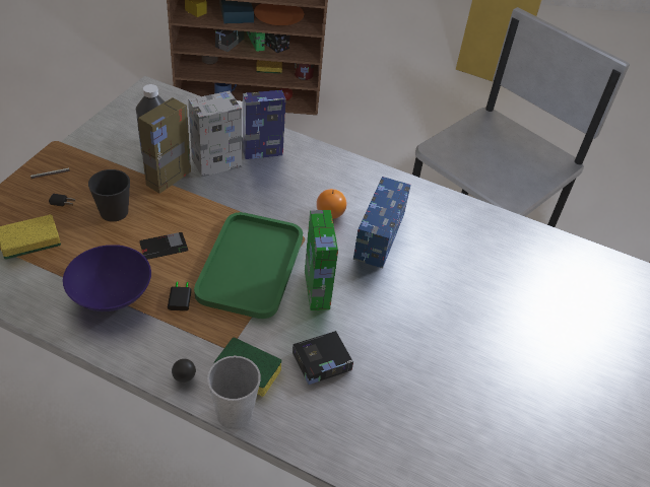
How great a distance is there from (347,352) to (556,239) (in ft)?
1.85

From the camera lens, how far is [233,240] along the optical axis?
4.798ft

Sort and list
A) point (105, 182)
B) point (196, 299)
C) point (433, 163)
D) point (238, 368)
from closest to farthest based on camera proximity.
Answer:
point (238, 368) < point (196, 299) < point (105, 182) < point (433, 163)

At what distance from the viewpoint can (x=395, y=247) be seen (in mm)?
1494

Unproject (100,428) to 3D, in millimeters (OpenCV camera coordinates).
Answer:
(-663, 546, 2159)

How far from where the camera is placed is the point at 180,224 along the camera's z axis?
58.50 inches

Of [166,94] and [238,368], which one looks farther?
[166,94]

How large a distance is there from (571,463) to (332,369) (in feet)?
1.36

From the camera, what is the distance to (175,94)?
1796mm

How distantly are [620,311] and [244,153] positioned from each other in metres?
0.86

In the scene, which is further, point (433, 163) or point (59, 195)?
point (433, 163)

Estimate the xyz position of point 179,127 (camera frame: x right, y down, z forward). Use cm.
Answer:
(-29.6, -23.6, 148.9)

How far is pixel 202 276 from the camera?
4.506 ft

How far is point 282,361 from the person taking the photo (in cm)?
127.6

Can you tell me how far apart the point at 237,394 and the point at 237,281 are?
257mm

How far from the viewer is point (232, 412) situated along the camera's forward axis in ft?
3.70

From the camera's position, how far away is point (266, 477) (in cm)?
209.6

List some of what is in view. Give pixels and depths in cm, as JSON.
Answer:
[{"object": "cup", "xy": [111, 186], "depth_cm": 148.4}, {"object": "box", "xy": [381, 222], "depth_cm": 141.6}]
